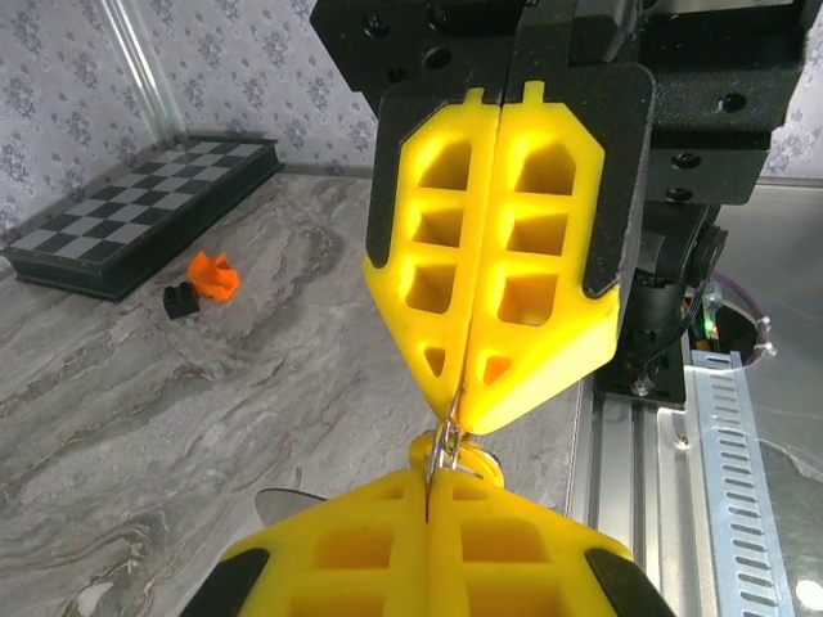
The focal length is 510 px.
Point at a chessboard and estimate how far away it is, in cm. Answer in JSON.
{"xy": [98, 250], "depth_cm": 58.2}
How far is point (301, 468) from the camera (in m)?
0.39
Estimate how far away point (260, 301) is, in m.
0.55
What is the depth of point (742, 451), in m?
0.37
